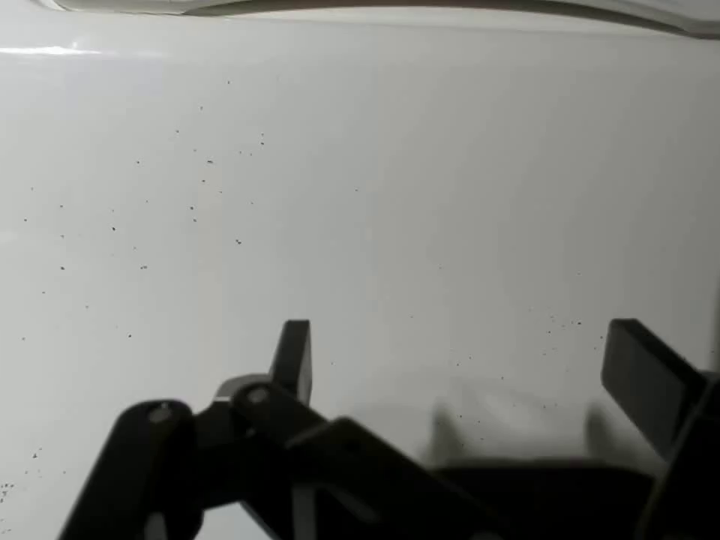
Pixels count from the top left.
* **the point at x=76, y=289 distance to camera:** 34cm
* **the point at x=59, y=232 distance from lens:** 33cm
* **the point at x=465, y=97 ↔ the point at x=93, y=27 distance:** 23cm
